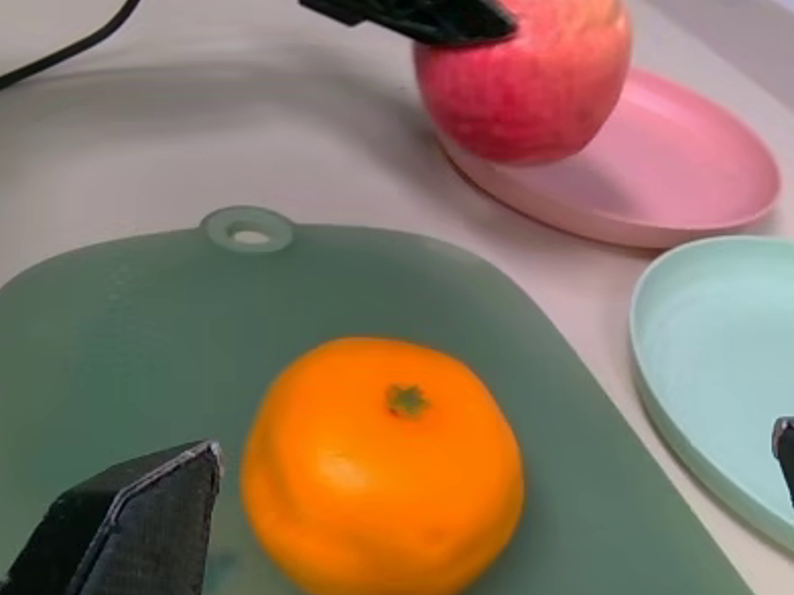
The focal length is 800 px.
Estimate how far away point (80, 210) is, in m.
0.321
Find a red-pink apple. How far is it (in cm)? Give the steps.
Position in the image: (526, 98)
Edge pixels: (415, 56), (628, 56)
Size in pixels = 628 - 415 = 213 px
Actual size ~ 7.9 cm
Distance from the camera = focal length * actual size / size in pixels = 800 * 7.9 / 213 = 29.7 cm
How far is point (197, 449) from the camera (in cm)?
9.4
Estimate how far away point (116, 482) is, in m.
0.079
